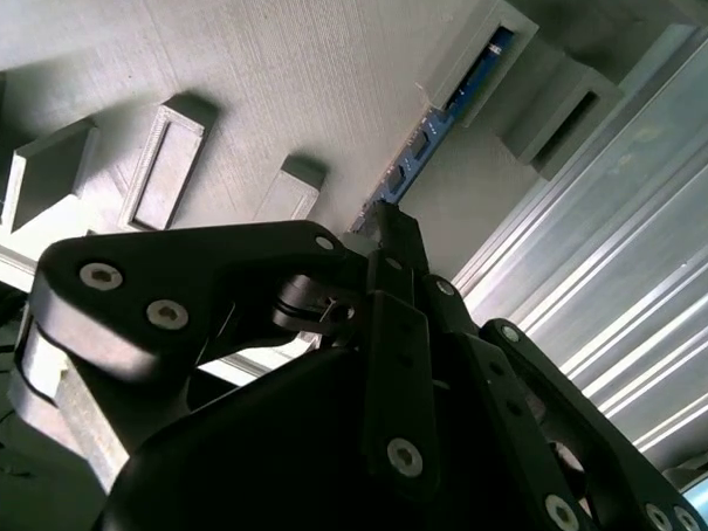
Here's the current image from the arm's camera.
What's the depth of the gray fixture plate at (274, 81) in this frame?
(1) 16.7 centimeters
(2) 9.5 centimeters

1

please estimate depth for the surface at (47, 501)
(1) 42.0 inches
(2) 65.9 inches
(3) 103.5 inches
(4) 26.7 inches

2

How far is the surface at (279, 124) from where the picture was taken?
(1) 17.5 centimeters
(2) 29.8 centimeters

1

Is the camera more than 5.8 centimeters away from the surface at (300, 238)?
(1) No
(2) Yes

2

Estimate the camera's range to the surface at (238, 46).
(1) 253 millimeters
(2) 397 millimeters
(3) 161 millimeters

3

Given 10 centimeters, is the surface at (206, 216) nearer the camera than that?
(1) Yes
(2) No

2

